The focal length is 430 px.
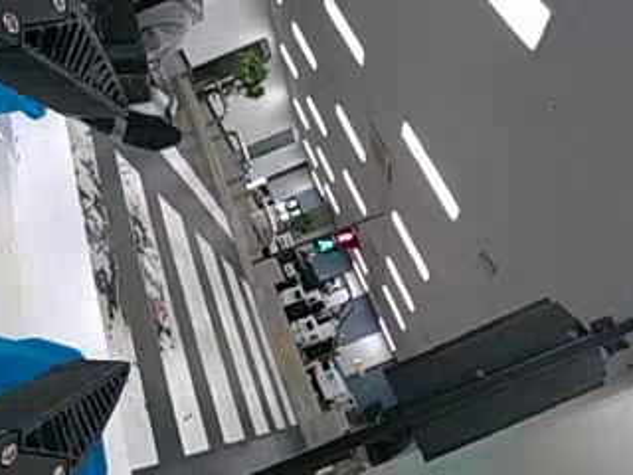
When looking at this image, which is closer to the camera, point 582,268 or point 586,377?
point 586,377

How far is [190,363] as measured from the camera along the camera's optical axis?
9.871ft

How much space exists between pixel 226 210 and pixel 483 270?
4.343 metres

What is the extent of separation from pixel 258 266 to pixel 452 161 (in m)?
3.868

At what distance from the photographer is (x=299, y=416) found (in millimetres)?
6497

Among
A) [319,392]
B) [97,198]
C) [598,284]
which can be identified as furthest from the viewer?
[319,392]

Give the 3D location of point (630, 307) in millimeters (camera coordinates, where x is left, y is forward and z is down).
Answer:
(-1870, 2696, 421)

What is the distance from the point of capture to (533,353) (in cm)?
157.4

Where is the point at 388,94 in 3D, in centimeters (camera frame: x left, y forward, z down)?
(-86.2, 525.3, -173.7)

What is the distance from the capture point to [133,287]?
8.469ft

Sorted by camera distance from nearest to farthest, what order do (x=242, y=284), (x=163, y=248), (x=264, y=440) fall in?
(x=163, y=248)
(x=264, y=440)
(x=242, y=284)

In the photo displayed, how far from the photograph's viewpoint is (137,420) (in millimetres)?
2024

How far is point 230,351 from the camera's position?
4136 millimetres

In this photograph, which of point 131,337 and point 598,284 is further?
point 598,284

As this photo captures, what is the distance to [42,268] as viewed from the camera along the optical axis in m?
0.519

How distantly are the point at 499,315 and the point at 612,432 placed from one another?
2690mm

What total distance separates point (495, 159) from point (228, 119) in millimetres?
6365

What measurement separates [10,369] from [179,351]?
2728 millimetres

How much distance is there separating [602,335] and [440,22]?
287.4 cm

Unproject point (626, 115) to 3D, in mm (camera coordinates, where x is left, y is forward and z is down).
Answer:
(-1497, 2180, -592)

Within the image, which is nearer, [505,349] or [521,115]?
[505,349]

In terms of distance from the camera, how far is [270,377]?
218.63 inches

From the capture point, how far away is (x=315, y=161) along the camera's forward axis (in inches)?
339.52
